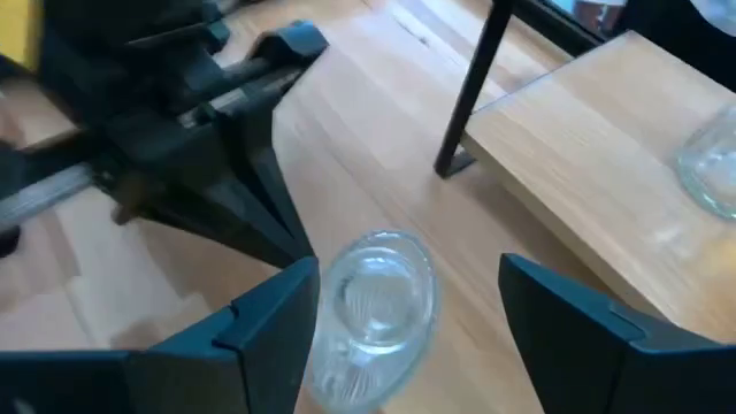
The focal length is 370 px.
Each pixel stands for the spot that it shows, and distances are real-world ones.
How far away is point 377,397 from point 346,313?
0.139 ft

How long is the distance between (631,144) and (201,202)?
241 millimetres

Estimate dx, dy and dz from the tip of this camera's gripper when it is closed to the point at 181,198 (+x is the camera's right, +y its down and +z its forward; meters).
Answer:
(-0.086, -0.022, 0.035)

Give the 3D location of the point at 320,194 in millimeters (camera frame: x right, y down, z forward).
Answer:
(-35, -8, 240)

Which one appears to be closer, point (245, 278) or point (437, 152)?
point (245, 278)

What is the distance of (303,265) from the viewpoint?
0.10 m

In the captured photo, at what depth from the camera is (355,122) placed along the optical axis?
27.8cm

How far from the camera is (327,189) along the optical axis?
24.3 centimetres

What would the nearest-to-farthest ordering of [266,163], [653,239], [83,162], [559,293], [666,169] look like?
1. [559,293]
2. [83,162]
3. [266,163]
4. [653,239]
5. [666,169]

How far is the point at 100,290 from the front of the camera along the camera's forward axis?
0.20 m

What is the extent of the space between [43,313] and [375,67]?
27.3cm

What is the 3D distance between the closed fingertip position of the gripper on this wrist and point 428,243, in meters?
0.12

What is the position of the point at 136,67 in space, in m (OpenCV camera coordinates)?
(-0.086, -0.050, 0.133)

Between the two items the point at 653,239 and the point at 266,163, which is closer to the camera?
the point at 266,163

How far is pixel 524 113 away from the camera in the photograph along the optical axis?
232 millimetres

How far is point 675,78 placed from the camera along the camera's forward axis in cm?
26.8

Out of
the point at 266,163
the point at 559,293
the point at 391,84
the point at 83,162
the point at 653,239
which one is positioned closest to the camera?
the point at 559,293

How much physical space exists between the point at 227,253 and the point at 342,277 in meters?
0.07

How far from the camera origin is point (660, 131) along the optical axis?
9.28 inches

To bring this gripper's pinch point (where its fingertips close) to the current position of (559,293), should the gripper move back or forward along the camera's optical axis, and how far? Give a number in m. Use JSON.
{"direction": "back", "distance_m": 0.032}

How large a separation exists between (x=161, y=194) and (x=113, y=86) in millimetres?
40

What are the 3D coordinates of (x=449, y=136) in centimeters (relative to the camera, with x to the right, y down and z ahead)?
(4.6, -4.4, 23.2)

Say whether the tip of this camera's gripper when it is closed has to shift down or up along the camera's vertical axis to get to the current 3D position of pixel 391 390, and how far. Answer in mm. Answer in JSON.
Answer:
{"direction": "down", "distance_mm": 69}

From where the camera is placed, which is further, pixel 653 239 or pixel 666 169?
pixel 666 169

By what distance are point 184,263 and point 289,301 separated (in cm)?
15.7

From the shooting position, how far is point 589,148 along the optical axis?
221 mm

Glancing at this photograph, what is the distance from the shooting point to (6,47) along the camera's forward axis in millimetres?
124
